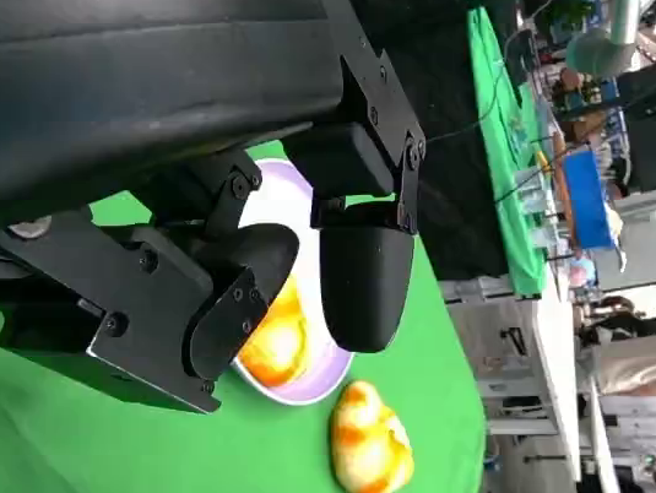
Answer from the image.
Query: Pick the farther one: the plate at pixel <321, 374> or the spot at <122, 410>.
Result: That would be the plate at pixel <321, 374>.
Query: Figure out whether the spot at <466, 254> or the loose bun at pixel <370, 442> is nearer the camera.
Result: Should be the loose bun at pixel <370, 442>.
Query: Please report the distance between the lens and the spot at <54, 421>.
Result: Looks like 0.236 meters.
Query: Next: the spot at <641, 81> or the spot at <521, 88>, which is closer to the camera?
Result: That's the spot at <521, 88>.
Query: I need to know: is the spot at <640, 108> over 5 meters from the camera? Yes or no?
Result: no
Query: distance from camera to the spot at <518, 444>?
Result: Somewhere near 2.882 meters.
Query: Say how far the loose bun at pixel <370, 442> is from the spot at <641, 81>.
Result: About 2.493 meters apart.
